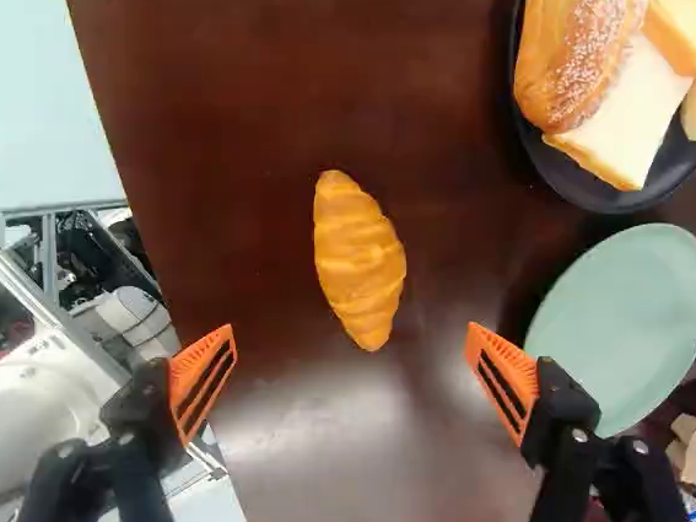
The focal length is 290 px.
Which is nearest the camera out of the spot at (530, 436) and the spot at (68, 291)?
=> The spot at (530, 436)
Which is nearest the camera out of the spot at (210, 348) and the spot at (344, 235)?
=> The spot at (210, 348)
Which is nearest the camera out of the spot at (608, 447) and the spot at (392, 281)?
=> The spot at (608, 447)
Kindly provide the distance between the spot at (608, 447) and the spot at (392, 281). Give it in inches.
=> 5.5 in
